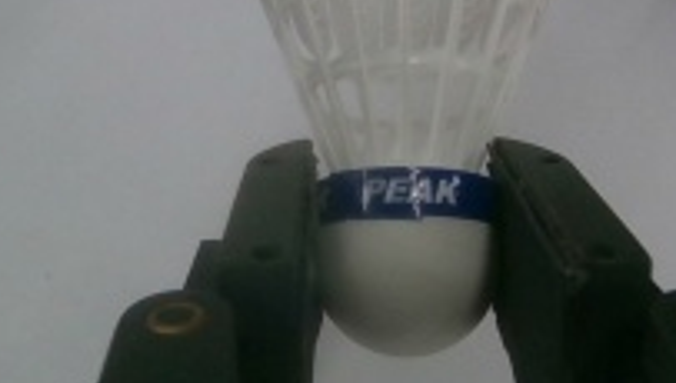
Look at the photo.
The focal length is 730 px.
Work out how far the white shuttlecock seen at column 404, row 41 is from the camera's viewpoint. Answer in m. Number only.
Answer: 0.082
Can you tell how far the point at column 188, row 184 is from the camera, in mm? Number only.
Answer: 277
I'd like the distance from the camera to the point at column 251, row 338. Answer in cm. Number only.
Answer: 7.6
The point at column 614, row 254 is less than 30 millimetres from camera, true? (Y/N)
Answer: N
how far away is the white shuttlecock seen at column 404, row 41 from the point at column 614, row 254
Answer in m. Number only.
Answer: 0.032
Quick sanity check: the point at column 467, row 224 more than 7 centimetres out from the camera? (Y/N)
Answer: Y
